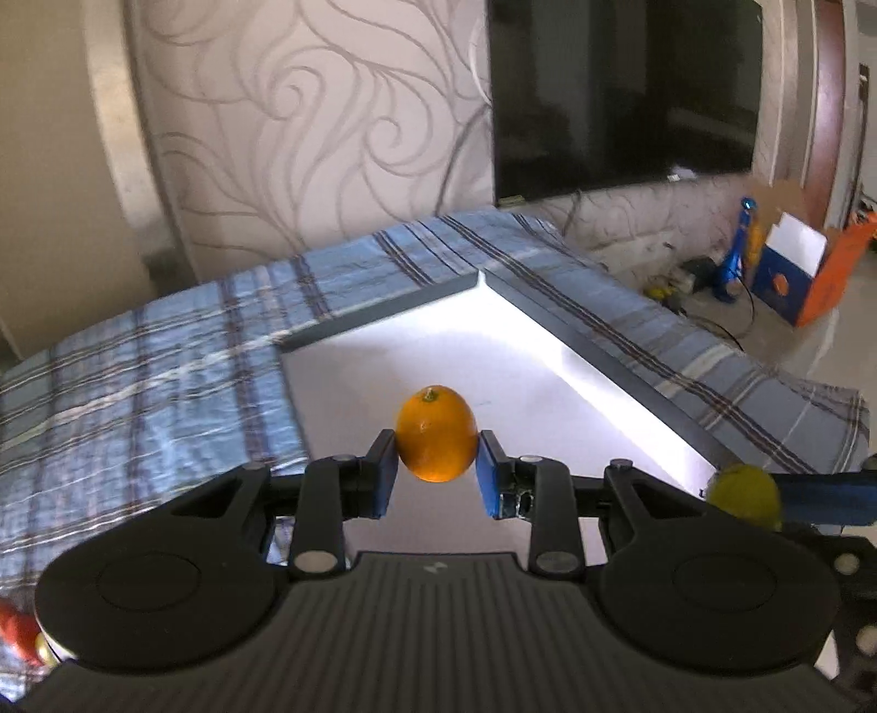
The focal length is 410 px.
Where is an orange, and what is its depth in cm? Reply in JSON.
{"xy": [437, 431], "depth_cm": 13.0}
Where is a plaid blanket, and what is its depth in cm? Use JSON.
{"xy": [157, 399], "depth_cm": 28.6}
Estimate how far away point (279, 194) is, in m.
0.514
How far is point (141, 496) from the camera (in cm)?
21.1
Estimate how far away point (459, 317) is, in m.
0.321
